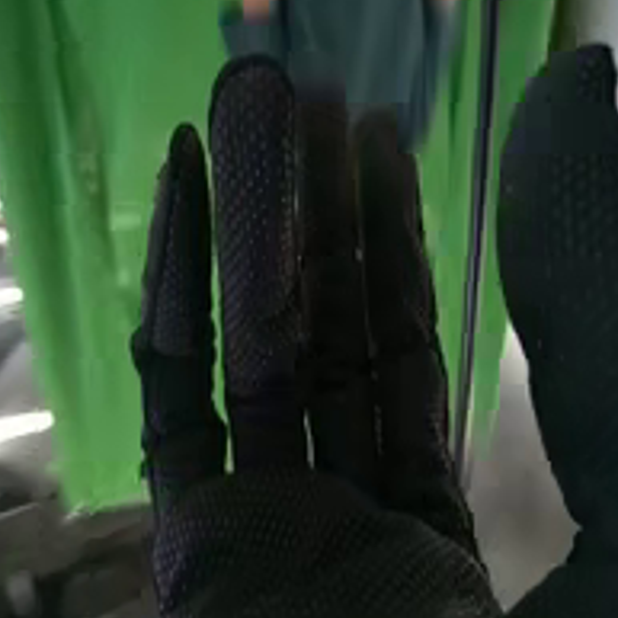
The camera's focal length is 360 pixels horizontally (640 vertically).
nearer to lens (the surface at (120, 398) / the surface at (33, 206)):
The surface at (33, 206)
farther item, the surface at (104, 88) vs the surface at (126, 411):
The surface at (126, 411)
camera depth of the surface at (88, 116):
110.7 cm
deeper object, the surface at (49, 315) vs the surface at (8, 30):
The surface at (49, 315)
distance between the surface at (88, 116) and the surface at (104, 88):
7.4 cm
